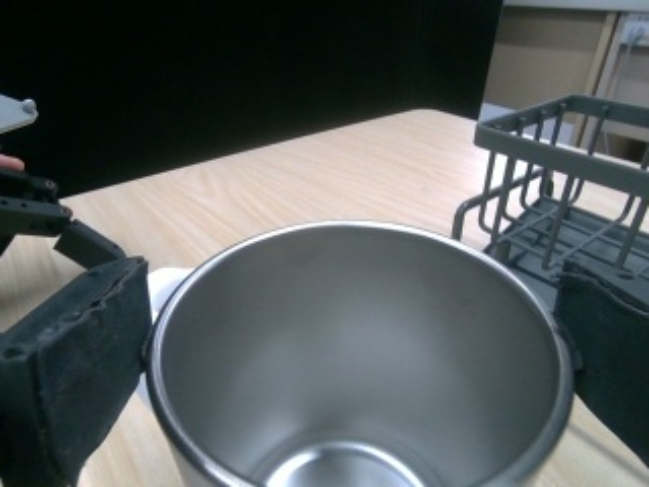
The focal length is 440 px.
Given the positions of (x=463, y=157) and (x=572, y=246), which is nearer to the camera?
(x=572, y=246)

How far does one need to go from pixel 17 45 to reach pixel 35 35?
1.22 inches

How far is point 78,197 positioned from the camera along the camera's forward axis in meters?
0.381

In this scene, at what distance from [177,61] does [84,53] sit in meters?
0.175

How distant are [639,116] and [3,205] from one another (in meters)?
0.336

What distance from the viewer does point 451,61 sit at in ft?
4.495

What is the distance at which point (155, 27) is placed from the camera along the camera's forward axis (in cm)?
77.5

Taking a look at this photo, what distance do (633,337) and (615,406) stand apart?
0.043 feet

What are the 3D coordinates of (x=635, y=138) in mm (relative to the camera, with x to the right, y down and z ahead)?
(996, -335, 1443)

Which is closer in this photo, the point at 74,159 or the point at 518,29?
the point at 74,159

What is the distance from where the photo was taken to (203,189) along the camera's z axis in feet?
1.290

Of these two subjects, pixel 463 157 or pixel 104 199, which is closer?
pixel 104 199

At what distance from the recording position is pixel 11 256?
30.4 cm

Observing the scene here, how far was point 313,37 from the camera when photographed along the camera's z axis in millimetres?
1072

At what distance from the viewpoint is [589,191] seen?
1.265 ft

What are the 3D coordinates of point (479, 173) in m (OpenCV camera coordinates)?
(0.145, -0.066, 0.420)

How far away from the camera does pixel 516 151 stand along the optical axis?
7.58 inches
